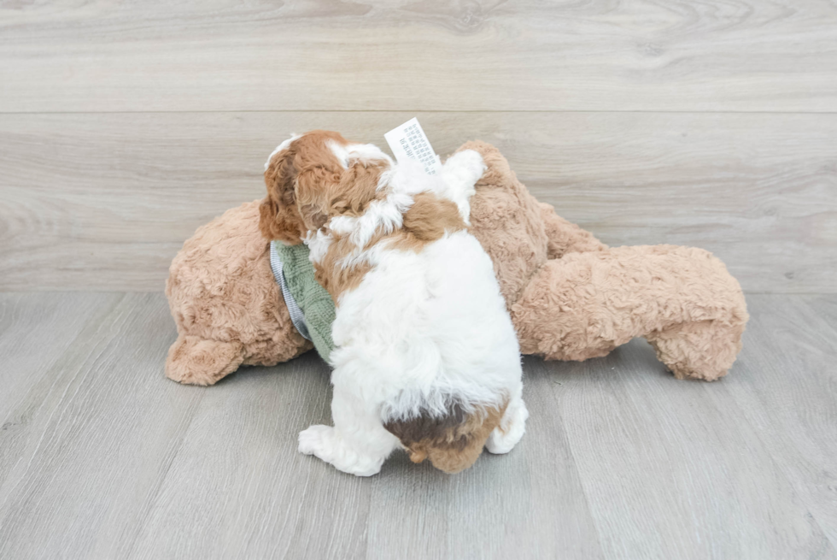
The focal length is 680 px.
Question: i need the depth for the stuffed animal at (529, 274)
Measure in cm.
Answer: approximately 51.9 centimeters

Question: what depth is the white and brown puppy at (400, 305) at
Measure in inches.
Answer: approximately 15.5 inches

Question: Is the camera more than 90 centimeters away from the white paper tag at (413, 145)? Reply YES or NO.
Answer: NO

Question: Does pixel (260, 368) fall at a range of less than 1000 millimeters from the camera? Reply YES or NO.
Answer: YES

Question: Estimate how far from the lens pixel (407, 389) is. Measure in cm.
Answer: approximately 38.8 centimeters

